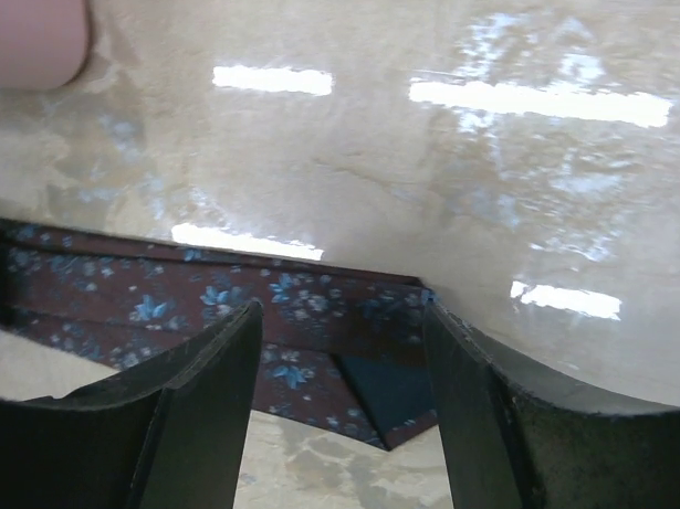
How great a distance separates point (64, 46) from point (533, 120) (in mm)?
192

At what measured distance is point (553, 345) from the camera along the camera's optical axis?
0.551ft

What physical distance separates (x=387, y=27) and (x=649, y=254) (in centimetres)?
12.5

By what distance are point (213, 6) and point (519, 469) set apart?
7.38 inches

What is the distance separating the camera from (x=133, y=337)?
0.685 feet

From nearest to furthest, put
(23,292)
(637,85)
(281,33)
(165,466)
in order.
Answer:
(165,466)
(637,85)
(281,33)
(23,292)

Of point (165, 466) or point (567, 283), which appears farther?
point (567, 283)

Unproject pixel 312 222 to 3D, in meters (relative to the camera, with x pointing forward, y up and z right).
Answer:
(0.183, 0.013, -0.012)

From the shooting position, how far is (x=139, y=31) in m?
0.18

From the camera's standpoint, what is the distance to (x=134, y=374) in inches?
3.27

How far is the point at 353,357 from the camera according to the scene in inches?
7.19

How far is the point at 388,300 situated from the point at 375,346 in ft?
0.07

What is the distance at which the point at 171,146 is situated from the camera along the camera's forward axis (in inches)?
7.56

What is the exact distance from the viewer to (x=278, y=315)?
0.605 feet

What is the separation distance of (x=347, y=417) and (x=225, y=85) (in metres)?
0.15

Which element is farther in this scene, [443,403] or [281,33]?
[281,33]

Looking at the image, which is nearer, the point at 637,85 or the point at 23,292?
the point at 637,85

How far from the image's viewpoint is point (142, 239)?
20.7cm

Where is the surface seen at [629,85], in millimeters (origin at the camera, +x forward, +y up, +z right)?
(143, 56, 97)

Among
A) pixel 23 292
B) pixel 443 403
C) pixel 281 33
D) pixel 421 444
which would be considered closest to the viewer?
pixel 443 403

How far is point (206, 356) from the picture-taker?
0.09 m

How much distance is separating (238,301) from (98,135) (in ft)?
0.33

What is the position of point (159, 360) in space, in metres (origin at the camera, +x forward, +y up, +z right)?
(0.092, -0.022, -0.038)
